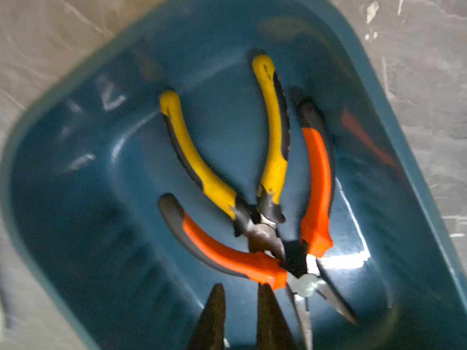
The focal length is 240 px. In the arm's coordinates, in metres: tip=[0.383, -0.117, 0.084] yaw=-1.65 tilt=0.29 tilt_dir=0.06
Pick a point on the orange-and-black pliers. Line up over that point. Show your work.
Orange-and-black pliers: pixel (261, 267)
Where the gripper would land: (242, 225)
Gap right in the image: about 0.012 m
Gap up in the image: about -0.019 m
Image right, in the arm's axes = (cos(yaw), sin(yaw)) = (cos(-1.65), sin(-1.65)) = (-0.079, -0.997)
Image up, in the arm's axes = (-sin(yaw), cos(yaw)) = (0.997, -0.079)
Move = gap right * image right + gap up * image up = 0.012 * (-0.079, -0.997) + (-0.019) * (0.997, -0.079) = (-0.020, -0.010) m
Goal = tip + move = (0.383, -0.117) + (-0.020, -0.010) = (0.363, -0.127) m
Distance to move = sqrt((-0.020)^2 + (-0.010)^2) = 0.022 m
Lined up already (within 0.02 m)? 0.022 >= 0.02, so no
